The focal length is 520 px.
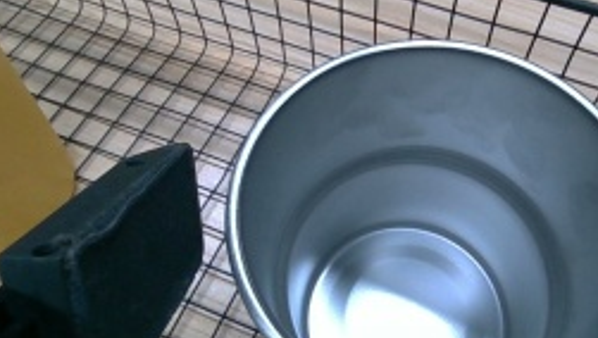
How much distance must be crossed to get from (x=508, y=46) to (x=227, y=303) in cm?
16.2

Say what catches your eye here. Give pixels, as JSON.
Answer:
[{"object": "bare steel cup", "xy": [437, 224]}]

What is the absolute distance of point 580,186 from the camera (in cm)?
10.9

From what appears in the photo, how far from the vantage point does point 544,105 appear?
0.108 metres

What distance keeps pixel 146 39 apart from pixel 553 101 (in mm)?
189

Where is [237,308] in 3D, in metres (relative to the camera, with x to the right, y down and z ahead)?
(-0.019, 0.045, 0.173)

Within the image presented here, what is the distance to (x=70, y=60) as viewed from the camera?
23.9 centimetres

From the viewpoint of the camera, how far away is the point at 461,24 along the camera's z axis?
23.3 centimetres

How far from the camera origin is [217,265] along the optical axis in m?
0.182

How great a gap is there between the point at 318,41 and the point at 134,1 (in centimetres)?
9.1

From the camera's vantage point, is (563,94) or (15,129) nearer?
(563,94)

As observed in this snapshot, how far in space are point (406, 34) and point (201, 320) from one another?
0.486 feet

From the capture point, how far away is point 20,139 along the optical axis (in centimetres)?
16.6

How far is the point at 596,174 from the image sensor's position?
0.103 metres

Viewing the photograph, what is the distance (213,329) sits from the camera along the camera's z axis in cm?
17.1

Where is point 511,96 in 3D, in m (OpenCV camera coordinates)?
(0.049, -0.017, 0.113)

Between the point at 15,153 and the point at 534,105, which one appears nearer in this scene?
the point at 534,105
